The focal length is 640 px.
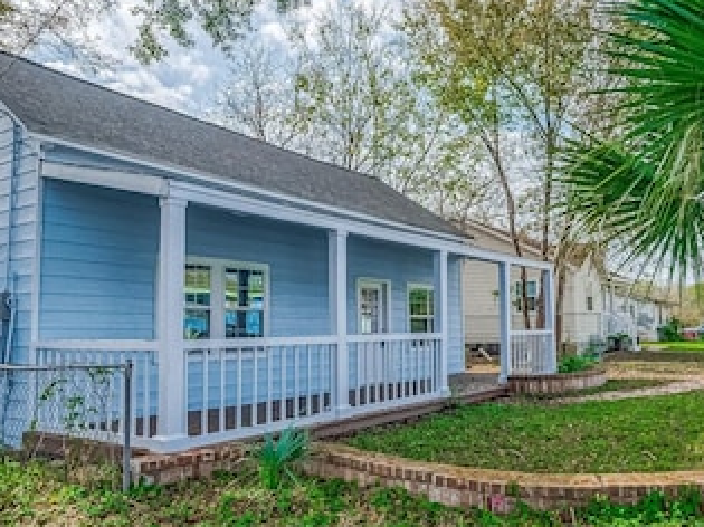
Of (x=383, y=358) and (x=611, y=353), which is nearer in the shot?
(x=383, y=358)

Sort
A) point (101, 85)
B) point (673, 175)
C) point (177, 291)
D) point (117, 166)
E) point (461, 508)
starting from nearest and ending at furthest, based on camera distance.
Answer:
point (673, 175), point (461, 508), point (177, 291), point (117, 166), point (101, 85)

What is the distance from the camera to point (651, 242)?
202 inches

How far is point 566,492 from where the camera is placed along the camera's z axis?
462 cm

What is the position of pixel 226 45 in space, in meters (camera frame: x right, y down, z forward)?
(-1.84, -3.30, 10.09)

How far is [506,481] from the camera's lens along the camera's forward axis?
15.8ft

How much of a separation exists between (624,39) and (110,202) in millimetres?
6816

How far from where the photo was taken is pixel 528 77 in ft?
60.6

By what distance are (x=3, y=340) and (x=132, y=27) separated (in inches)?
196

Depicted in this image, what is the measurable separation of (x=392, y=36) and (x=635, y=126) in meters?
20.1

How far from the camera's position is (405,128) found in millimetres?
23656

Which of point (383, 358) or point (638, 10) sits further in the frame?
point (383, 358)

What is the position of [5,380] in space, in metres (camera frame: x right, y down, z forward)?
(-4.02, 1.39, 8.05)

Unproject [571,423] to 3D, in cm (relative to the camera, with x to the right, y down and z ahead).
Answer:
(309, 224, 868)

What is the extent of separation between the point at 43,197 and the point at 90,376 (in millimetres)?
2365

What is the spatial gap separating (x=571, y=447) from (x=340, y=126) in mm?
19499

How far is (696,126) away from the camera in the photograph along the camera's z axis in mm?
3384

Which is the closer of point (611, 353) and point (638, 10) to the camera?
point (638, 10)

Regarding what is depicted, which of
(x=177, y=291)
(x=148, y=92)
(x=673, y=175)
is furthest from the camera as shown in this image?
(x=148, y=92)

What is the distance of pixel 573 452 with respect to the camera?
6.80 m

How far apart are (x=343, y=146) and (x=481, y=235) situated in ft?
20.9

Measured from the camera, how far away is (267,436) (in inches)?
258

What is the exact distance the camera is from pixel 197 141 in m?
11.1
